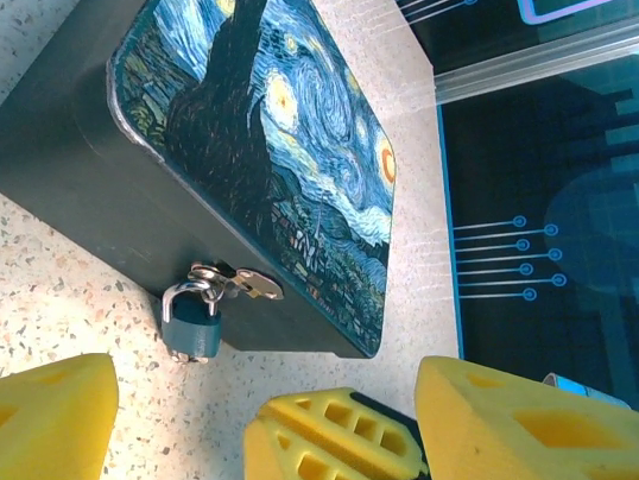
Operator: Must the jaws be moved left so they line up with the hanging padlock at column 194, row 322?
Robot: yes
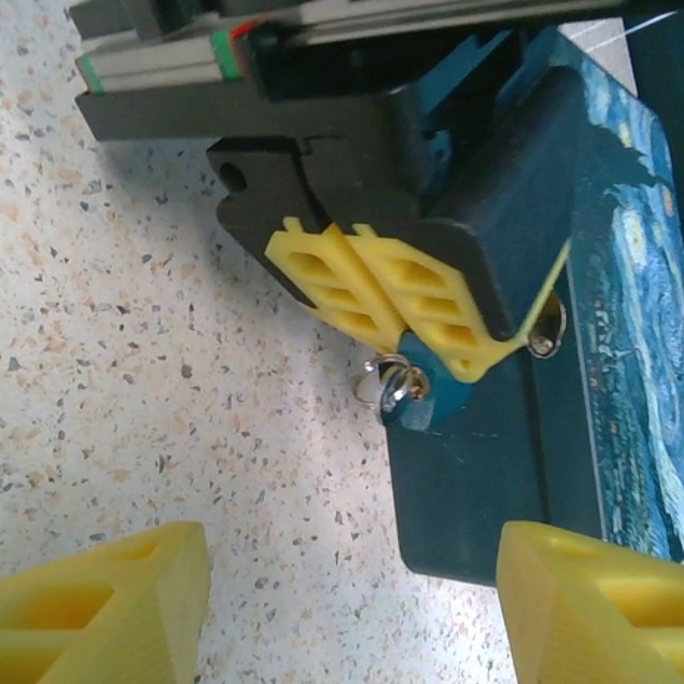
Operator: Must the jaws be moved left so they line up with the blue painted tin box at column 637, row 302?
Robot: no
